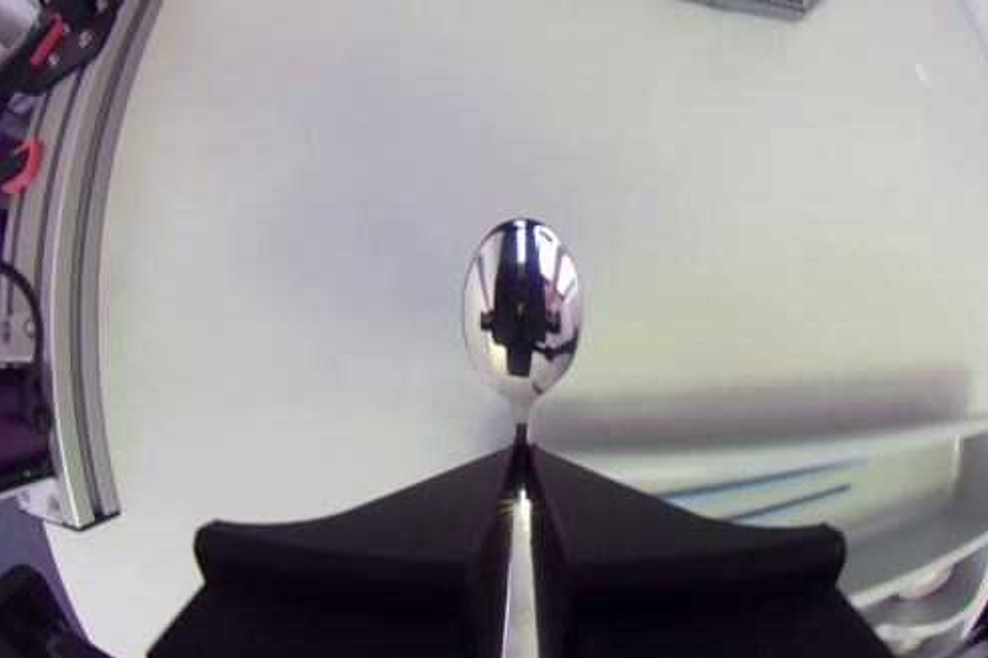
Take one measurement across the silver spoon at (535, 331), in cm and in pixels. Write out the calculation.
True size ≈ 2.6 cm
Endpoints: (465, 331), (580, 331)
Size in the image = 580 − 465 = 115 px
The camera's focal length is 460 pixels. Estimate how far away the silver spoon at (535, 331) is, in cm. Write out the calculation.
Depth = focal length × true size ÷ size in the image = 460 × 2.6 ÷ 115 = 10.4 cm
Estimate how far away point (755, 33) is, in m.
0.215
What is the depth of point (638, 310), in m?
0.203
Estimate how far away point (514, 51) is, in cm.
20.0
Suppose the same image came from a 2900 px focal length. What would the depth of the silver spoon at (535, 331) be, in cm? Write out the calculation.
Depth = focal length × true size ÷ size in the image = 2900 × 2.6 ÷ 115 = 65.6 cm
